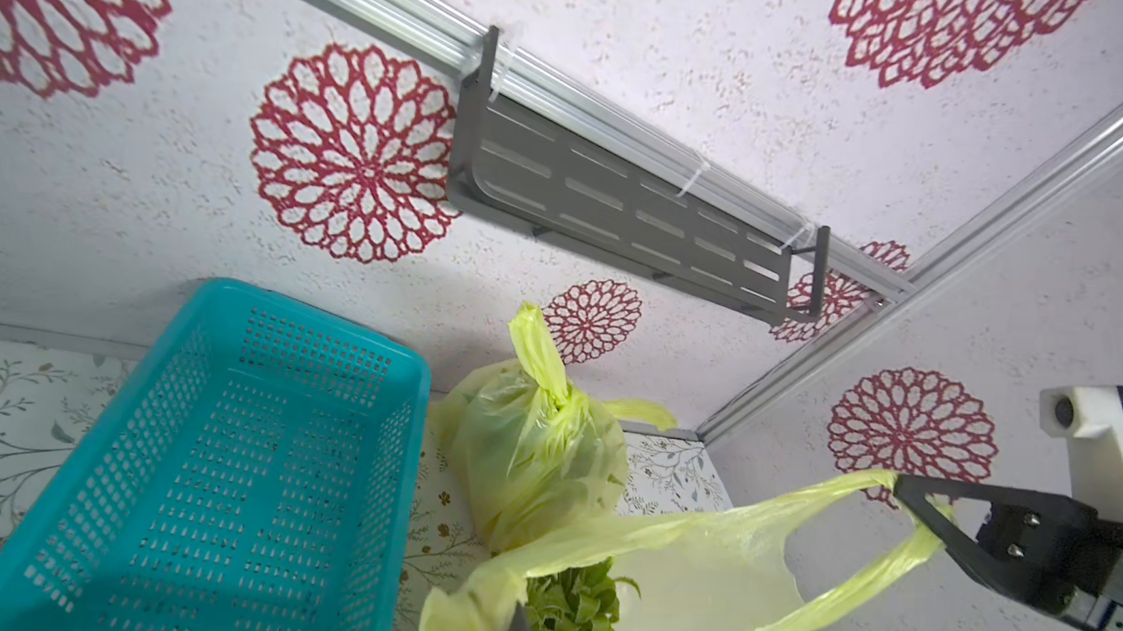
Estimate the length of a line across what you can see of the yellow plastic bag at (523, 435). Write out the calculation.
Physical size: about 21.2 cm
Opposite edges: (459, 384), (614, 508)
Size in the image = sqrt((614 - 459)^2 + (508 - 384)^2) = 198 px
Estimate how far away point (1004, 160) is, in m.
0.580
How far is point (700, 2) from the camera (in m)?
0.381
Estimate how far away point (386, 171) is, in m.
0.435
